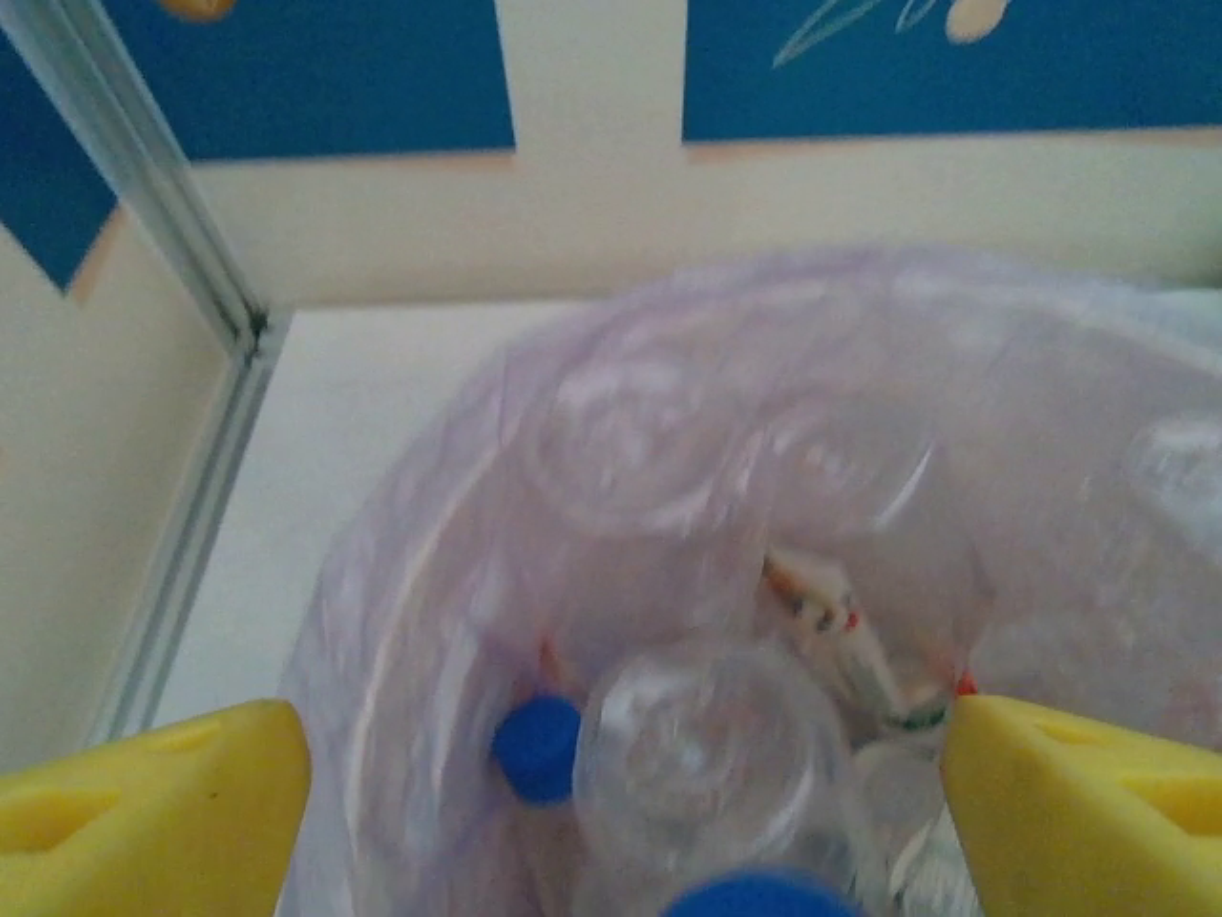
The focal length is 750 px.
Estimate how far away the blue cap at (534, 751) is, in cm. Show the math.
True span: about 3.1 cm
Opposite edges: (528, 802), (541, 696)
Span in pixels = sqrt((541 - 528)^2 + (802 - 696)^2) = 107 px
Depth = focal length * true span / span in pixels = 750 * 3.1 / 107 = 21.7 cm
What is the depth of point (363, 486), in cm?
54.6
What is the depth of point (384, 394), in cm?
59.7
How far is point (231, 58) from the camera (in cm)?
49.9
